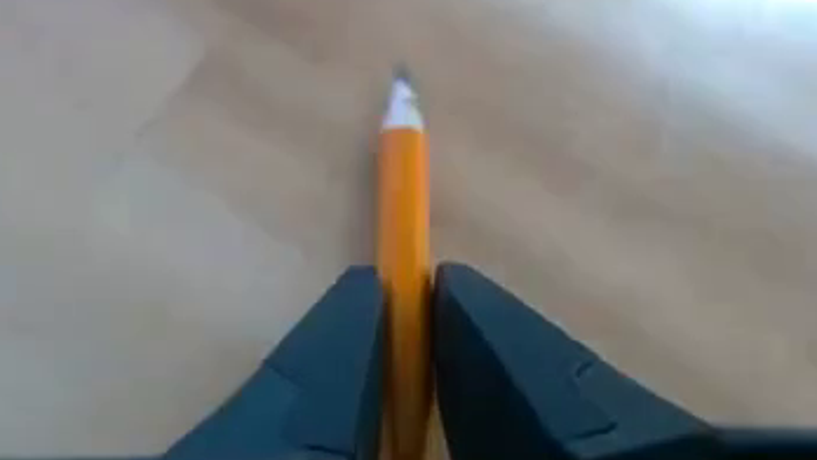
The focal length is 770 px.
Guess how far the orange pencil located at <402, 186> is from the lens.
roughly 12.7 centimeters

